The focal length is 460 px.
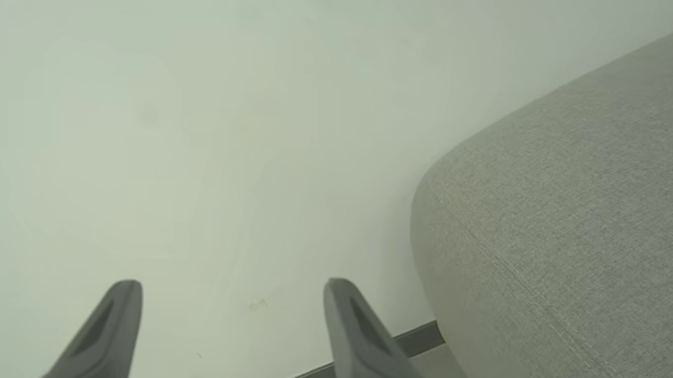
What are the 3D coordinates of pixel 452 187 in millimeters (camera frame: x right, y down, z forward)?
(107, 1, 465)

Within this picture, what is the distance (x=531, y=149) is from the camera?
0.431m

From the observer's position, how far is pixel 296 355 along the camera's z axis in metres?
0.679

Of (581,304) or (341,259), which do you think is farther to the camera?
(341,259)

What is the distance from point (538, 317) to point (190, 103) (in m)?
0.413

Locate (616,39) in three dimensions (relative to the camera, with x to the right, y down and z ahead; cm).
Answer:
(30.0, -15.8, 58.4)

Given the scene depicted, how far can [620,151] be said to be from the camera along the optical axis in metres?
0.364

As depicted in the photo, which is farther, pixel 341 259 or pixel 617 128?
pixel 341 259

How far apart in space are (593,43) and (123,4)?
0.507 metres

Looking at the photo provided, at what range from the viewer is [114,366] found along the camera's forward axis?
0.248 feet

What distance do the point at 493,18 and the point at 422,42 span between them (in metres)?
0.076

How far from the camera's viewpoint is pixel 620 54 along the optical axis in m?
0.591

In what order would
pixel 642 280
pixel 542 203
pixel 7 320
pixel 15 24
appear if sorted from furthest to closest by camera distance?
pixel 7 320 → pixel 15 24 → pixel 542 203 → pixel 642 280

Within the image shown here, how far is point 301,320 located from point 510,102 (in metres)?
0.380

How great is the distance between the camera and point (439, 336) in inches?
27.39

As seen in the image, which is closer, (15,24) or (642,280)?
(642,280)

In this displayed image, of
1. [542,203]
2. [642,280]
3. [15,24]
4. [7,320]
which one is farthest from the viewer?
[7,320]

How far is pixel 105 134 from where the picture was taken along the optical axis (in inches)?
20.63

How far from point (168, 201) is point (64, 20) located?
225mm

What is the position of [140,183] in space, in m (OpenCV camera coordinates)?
(-0.240, -0.010, 0.549)

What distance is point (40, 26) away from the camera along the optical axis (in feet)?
1.563

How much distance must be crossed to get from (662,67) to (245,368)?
59.7cm

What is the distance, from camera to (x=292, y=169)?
57.7 cm
